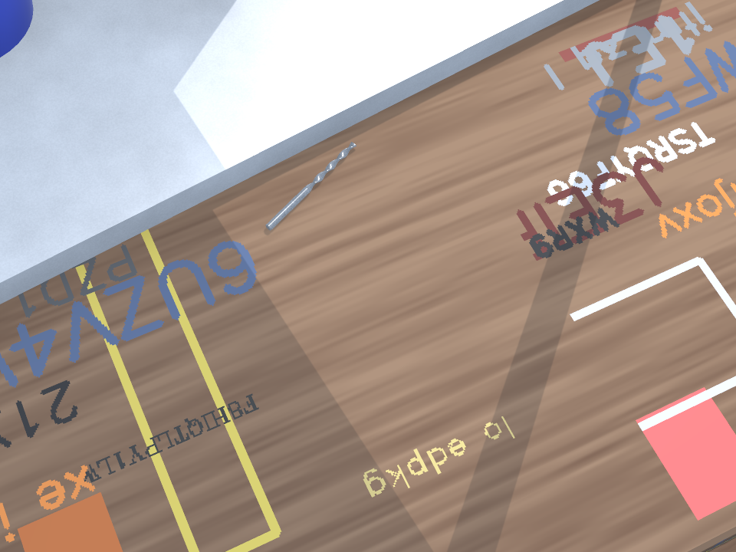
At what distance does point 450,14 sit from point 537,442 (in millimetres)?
190

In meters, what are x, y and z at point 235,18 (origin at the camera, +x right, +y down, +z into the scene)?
(-0.057, -0.111, 0.449)

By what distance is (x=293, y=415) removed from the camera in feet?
1.257

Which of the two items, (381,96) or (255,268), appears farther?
(381,96)

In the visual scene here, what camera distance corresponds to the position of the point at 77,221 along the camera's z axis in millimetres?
402

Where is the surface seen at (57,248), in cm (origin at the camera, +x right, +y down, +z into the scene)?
(-11.8, -1.0, 39.7)

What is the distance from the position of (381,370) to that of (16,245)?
5.79 inches

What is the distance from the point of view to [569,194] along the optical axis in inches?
16.86

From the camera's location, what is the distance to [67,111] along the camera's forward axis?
16.75 inches

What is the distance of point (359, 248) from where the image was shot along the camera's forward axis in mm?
415

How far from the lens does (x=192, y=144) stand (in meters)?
0.419

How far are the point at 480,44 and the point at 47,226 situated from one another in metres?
0.195

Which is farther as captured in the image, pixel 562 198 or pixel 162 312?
pixel 562 198

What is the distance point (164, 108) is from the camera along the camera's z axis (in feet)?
1.401

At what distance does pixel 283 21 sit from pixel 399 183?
0.089 metres

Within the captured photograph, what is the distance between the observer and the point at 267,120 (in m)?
0.425

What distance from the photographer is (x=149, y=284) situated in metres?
0.406

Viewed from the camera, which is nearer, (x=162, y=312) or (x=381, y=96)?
(x=162, y=312)

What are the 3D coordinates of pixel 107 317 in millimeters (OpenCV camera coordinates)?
(-100, 16, 400)

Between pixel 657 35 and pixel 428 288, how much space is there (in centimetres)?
16.5

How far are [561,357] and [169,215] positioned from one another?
164 mm
